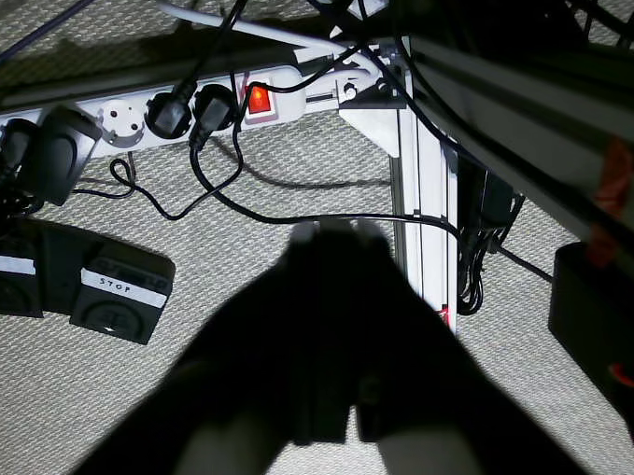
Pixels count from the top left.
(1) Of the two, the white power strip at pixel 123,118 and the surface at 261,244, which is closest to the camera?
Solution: The nearer one is the white power strip at pixel 123,118.
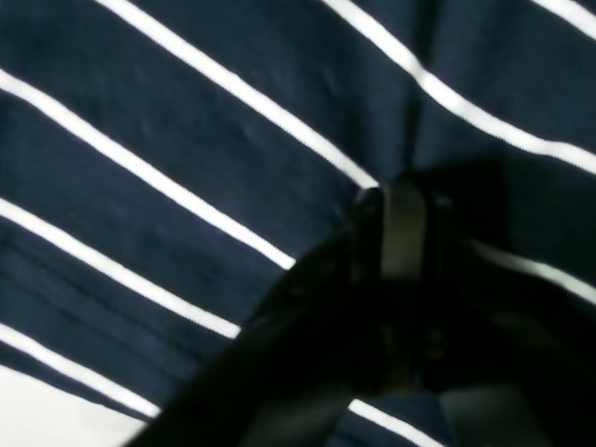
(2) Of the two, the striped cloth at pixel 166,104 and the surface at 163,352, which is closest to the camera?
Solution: The nearer one is the striped cloth at pixel 166,104.
